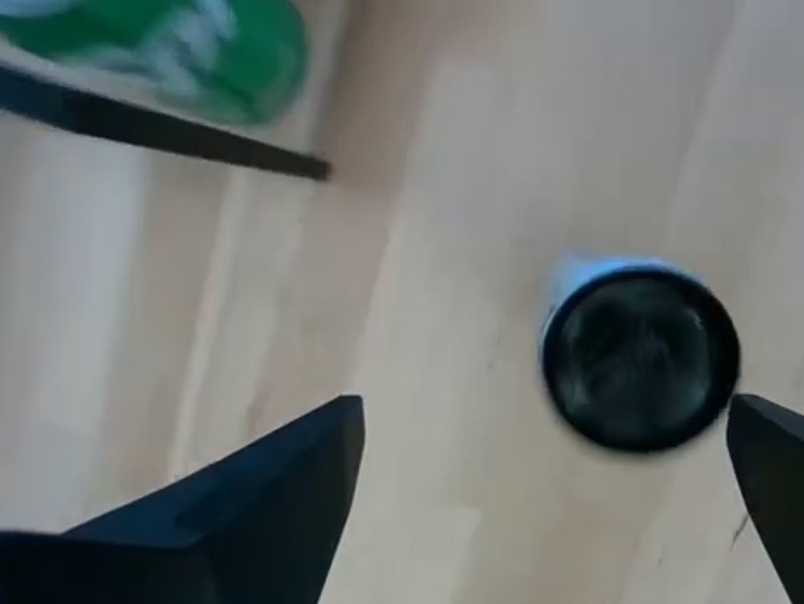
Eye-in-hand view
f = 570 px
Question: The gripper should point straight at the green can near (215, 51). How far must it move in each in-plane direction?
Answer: 10.0 cm to the left; 7.6 cm up

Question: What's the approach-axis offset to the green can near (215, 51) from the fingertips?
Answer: around 10.6 cm

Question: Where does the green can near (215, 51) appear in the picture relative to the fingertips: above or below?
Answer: above

